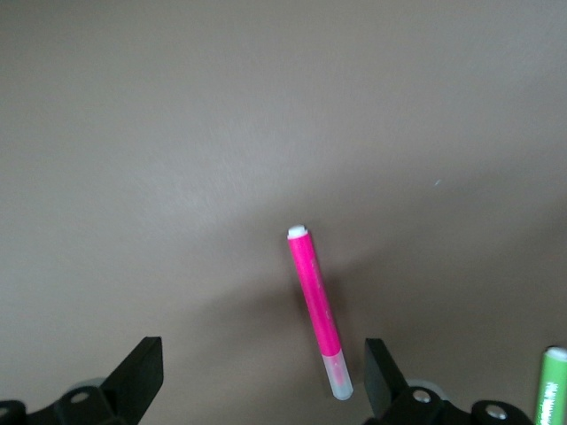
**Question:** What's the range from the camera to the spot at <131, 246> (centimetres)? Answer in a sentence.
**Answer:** The camera sees the spot at <131, 246> at a depth of 25 cm.

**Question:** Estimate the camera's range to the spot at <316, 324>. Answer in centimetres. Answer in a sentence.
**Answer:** From the lens, the spot at <316, 324> is about 25 cm away.

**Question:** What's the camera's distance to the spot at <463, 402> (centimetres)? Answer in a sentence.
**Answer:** The distance from the camera to the spot at <463, 402> is 26 cm.

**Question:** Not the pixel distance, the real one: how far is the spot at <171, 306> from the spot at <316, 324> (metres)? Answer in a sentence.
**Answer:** As the crow flies, the spot at <171, 306> to the spot at <316, 324> is 0.11 m.

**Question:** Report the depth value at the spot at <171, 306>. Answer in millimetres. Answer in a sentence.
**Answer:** From the viewpoint of this photo, the spot at <171, 306> is 253 mm away.

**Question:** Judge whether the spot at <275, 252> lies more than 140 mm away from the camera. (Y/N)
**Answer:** Y

